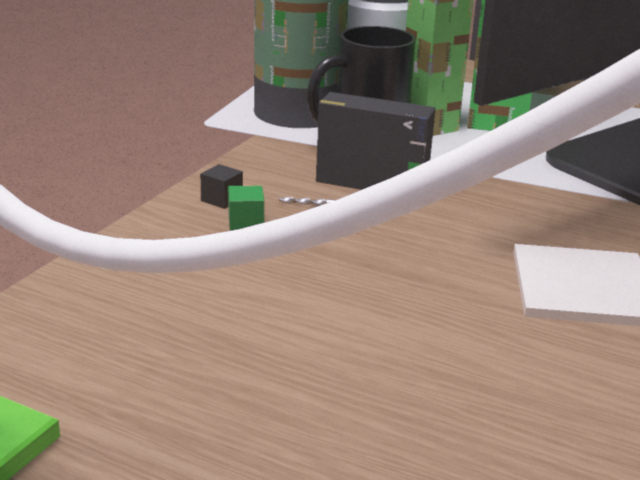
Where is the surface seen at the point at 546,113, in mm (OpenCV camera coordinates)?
(67, -37, 289)

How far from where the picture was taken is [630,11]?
0.731 m

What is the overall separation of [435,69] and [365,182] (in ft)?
0.496

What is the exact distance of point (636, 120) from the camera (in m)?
0.953

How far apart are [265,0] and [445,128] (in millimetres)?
206

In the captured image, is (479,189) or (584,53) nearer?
(584,53)

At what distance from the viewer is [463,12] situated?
34.51 inches

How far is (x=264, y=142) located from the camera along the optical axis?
894 mm

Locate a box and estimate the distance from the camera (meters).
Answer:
(370,139), 0.788 meters

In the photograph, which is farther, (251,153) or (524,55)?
(251,153)

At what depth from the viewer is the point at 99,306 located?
0.637 m

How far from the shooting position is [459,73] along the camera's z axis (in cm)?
90.5

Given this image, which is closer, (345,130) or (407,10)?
(345,130)

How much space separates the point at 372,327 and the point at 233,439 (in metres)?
0.140

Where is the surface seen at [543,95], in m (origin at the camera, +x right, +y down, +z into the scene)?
(0.238, -0.154, 1.038)

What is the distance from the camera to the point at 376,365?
0.590 m

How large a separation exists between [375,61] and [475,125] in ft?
0.484

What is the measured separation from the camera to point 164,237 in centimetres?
72.4
